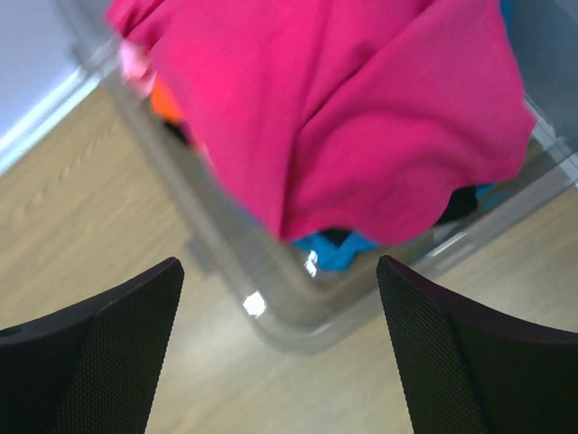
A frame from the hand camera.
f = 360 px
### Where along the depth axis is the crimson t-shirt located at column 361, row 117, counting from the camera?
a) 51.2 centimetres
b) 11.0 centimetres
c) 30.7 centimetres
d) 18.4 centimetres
d) 18.4 centimetres

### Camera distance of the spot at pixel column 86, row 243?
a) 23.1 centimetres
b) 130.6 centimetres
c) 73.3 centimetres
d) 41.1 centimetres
d) 41.1 centimetres

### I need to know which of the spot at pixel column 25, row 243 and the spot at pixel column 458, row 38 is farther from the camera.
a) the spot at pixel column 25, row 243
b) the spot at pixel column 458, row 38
a) the spot at pixel column 25, row 243

